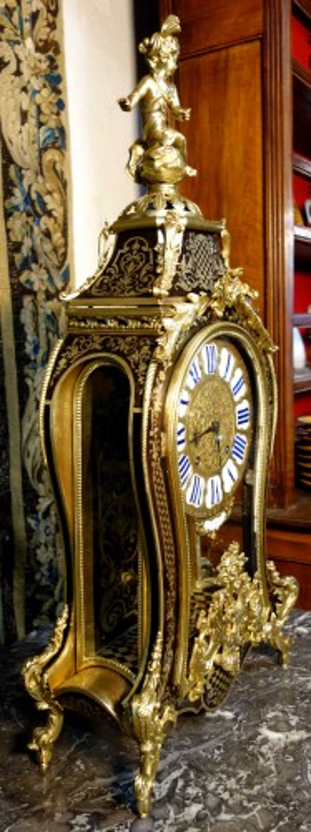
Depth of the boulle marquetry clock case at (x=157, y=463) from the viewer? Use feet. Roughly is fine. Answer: About 4 ft.
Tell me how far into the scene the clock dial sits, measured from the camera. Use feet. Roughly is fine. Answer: About 5 ft.
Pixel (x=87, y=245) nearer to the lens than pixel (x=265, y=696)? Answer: No.
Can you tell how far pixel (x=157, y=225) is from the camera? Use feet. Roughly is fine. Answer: About 4 ft.
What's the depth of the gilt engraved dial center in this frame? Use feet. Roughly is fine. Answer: About 5 ft.
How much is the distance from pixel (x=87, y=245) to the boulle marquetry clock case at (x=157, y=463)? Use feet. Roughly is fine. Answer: About 2 ft.
